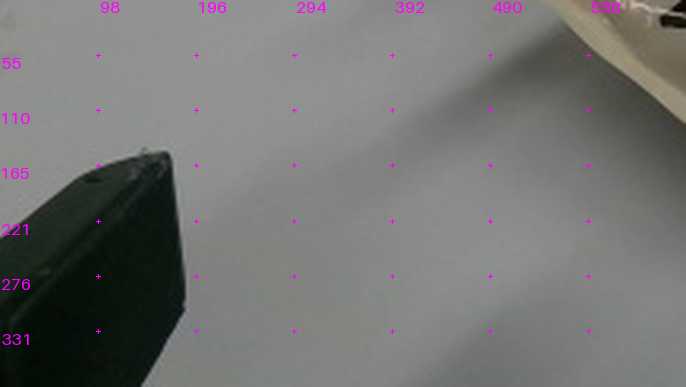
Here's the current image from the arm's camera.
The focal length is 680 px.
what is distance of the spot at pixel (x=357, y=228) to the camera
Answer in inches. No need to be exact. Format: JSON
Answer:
{"result_in": 7}
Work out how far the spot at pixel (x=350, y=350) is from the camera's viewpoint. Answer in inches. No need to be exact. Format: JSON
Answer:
{"result_in": 6}
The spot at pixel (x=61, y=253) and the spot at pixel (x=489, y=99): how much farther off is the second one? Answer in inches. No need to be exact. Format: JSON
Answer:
{"result_in": 4}
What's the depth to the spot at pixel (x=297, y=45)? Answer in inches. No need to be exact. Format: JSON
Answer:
{"result_in": 8}
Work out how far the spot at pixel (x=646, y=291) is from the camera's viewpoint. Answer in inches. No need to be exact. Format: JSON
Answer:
{"result_in": 6}
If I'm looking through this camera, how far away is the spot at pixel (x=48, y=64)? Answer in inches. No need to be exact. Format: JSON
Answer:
{"result_in": 9}
